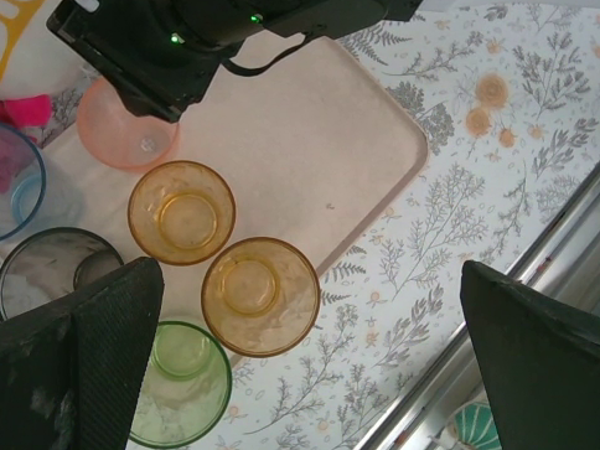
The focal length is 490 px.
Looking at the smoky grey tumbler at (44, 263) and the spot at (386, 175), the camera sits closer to the smoky grey tumbler at (44, 263).
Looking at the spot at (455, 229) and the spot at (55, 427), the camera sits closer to the spot at (55, 427).
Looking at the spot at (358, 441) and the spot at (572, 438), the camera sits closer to the spot at (572, 438).
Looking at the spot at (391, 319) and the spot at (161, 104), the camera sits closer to the spot at (161, 104).
